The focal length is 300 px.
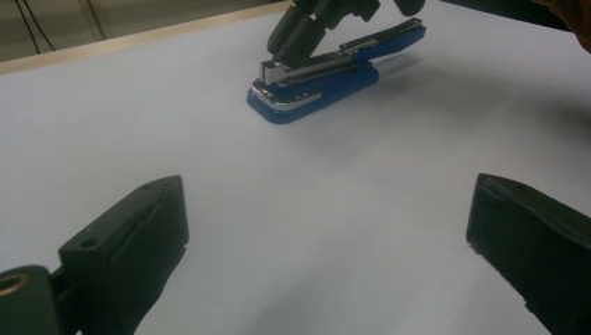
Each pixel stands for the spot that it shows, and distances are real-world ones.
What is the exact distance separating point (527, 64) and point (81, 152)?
0.467 metres

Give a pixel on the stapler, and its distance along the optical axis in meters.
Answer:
(328, 77), 0.279 meters

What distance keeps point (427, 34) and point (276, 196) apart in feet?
1.157

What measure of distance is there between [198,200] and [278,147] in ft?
0.239

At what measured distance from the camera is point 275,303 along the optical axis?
149 mm

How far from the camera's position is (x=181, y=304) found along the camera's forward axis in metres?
0.147

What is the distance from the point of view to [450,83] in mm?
318

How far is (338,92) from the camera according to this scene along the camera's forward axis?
0.278 meters

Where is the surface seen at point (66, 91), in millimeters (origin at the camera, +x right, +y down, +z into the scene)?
(-216, -72, 282)

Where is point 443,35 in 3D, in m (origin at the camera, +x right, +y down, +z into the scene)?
(0.204, -0.182, 0.414)

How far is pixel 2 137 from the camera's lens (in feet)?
0.761

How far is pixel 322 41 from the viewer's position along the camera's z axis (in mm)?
386

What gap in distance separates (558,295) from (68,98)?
13.70 inches

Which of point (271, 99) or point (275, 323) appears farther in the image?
point (271, 99)

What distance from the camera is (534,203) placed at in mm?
70

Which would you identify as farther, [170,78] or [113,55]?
[113,55]

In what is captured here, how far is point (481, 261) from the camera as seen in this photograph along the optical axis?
6.65 inches

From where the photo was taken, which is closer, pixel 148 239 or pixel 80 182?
pixel 148 239
